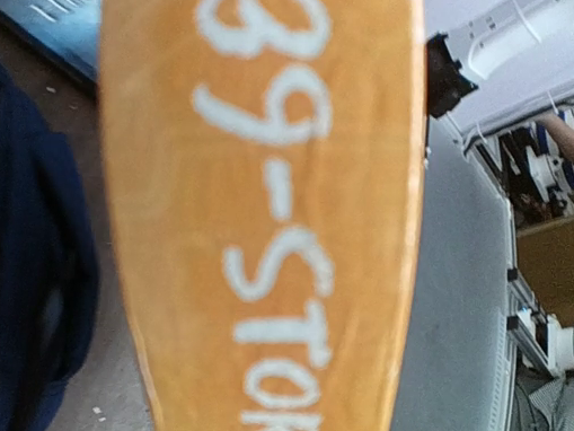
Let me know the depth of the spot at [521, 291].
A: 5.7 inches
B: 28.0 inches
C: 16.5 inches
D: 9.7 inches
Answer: B: 28.0 inches
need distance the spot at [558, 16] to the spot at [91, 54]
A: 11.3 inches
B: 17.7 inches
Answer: B: 17.7 inches
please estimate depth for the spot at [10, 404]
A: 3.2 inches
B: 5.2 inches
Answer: B: 5.2 inches
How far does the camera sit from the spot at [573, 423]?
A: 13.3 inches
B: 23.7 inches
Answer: B: 23.7 inches
